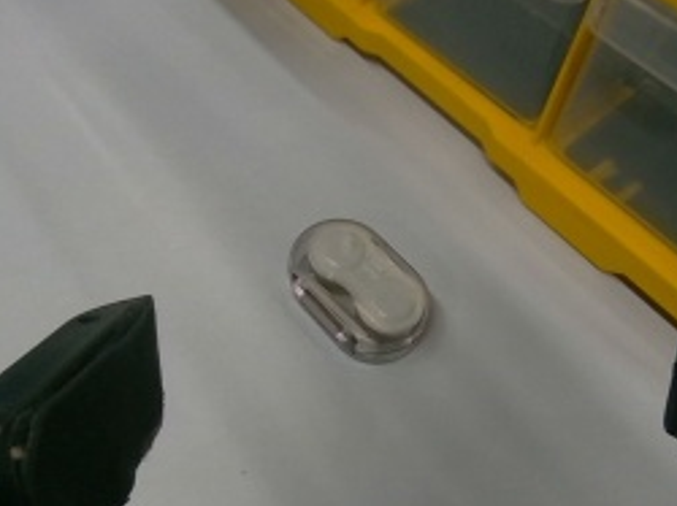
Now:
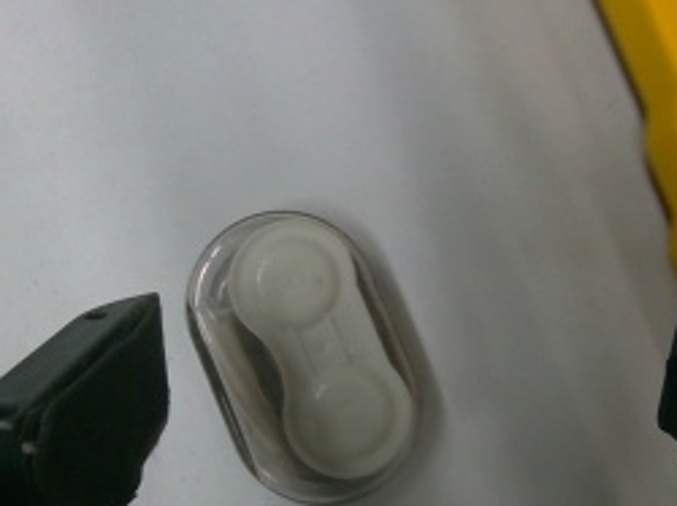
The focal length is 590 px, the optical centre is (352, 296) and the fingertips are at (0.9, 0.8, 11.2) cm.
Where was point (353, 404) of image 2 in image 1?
[391, 293]
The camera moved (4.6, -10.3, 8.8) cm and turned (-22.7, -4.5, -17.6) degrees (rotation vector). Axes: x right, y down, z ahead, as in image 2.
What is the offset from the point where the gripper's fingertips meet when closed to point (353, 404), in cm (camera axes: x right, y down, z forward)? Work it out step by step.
In image 1: (391, 293)
Lens distortion: small
Corrected for the turn = (391, 293) rotated by (22.7, 4.5, 17.6) degrees = (480, 70)
Parallax in y = 70 - 404 = -334 px
Pixels from centre = 70 - 296 = -226 px
Depth = (focal length × move down - pixels from centre × move ahead) / parallax = (590 × (-10.3) - (-226) × 8.8) / (-334) = (-6077 - (-1988.8)) / (-334) = -4088.2 / (-334) = 12.2 cm
Right of the camera = (x - centre x) × depth / focal length = (353 - 352) × 12.2 / 590 = 0.0 cm
Down from the camera = (y - centre y) × depth / focal length = (404 - 296) × 12.2 / 590 = 2.2 cm
Offset = (right, down, depth) - fingertips = (0.0, 2.2, 12.2) - (0.9, 0.8, 11.2) = (-0.9, 1.4, 1.0) cm
If I closed now, would that point be between the fingertips? maybe
